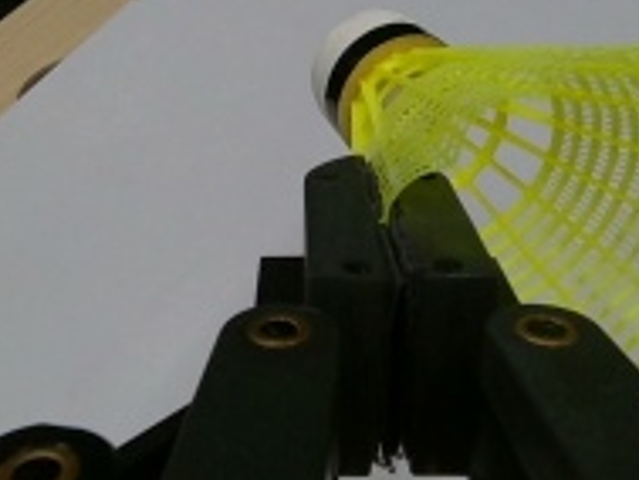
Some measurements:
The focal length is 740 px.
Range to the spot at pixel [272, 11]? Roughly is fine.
About 35 cm
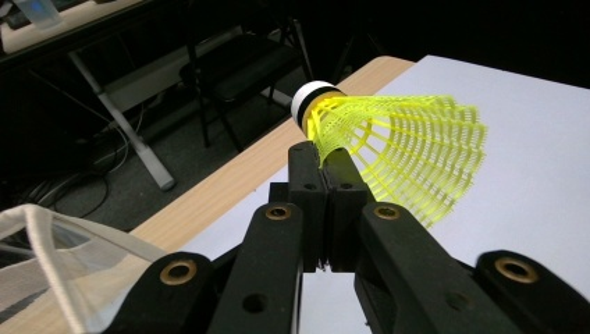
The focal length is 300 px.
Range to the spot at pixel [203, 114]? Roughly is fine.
About 126 cm
